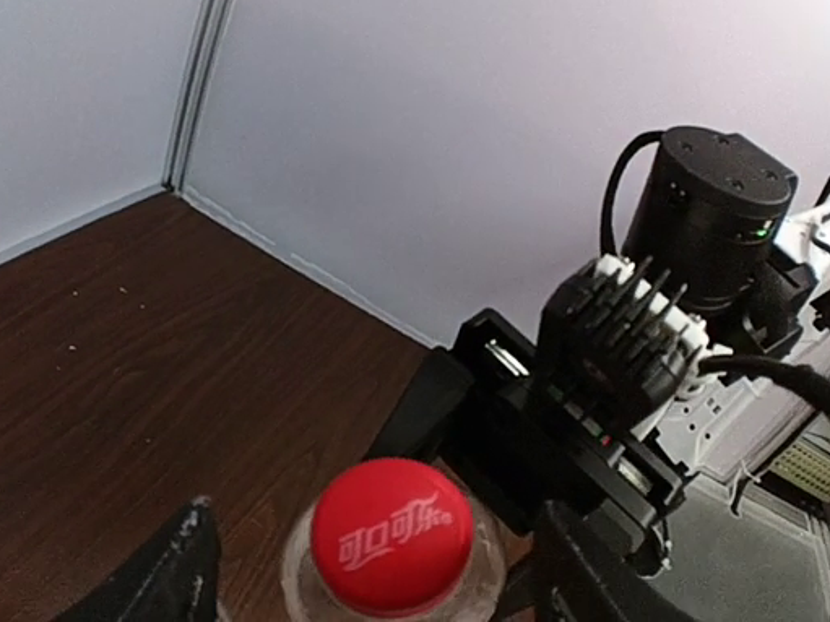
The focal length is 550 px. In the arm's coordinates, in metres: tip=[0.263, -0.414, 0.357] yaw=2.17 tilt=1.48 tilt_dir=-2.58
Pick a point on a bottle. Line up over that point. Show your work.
Bottle: at (393, 544)
Where the gripper would land: (375, 532)
Error right in the image ≈ 0.000 m
Error up in the image ≈ -0.007 m
Image right, in the arm's axes = (cos(yaw), sin(yaw)) = (cos(2.17), sin(2.17)) = (-0.564, 0.826)
Image up, in the arm's axes = (-sin(yaw), cos(yaw)) = (-0.826, -0.564)
Move = error right × image right + error up × image up = 0.000 × (-0.564, 0.826) + (-0.007) × (-0.826, -0.564) = (0.006, 0.004) m
New position = tip + move = (0.263, -0.414) + (0.006, 0.004) = (0.269, -0.410) m
Distance to move = √(0.006² + 0.004²) = 0.007 m
Lined up before the move (within 0.02 m)? 0.007 < 0.02, so yes
